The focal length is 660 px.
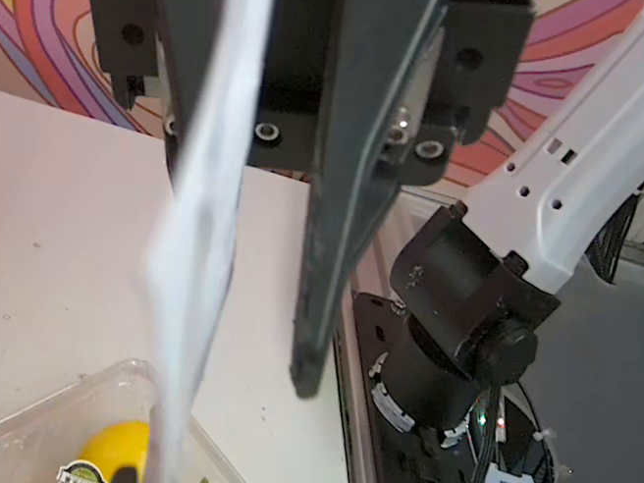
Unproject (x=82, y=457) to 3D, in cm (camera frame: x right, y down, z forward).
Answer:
(-12.6, 10.7, 34.6)

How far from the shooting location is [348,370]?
554mm

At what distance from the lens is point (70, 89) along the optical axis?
2.358ft

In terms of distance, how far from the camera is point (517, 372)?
0.48m

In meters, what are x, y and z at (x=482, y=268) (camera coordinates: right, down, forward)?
(0.091, 0.012, 0.454)

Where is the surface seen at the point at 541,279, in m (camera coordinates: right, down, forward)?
(0.120, 0.016, 0.447)

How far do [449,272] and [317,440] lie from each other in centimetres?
14.1

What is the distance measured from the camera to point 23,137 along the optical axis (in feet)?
1.97

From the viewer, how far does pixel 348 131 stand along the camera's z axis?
12.7 centimetres

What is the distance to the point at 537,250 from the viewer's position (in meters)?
0.44

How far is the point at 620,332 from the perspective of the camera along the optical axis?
2.411 feet

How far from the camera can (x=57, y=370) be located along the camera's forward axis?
1.433ft

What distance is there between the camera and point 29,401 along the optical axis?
0.41m
